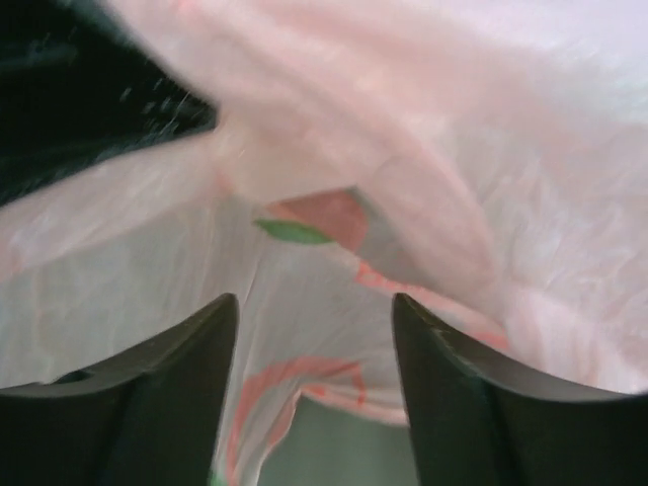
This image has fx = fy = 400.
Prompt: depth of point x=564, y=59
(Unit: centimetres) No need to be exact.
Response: 25 cm.

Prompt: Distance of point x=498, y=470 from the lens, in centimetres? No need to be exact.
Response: 6 cm.

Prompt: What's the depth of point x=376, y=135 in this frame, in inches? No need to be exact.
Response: 9 in.

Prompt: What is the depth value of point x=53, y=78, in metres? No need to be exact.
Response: 0.07 m.

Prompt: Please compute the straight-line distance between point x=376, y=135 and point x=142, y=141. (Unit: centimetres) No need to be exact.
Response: 17 cm.

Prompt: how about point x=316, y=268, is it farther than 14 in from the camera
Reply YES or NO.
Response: NO.

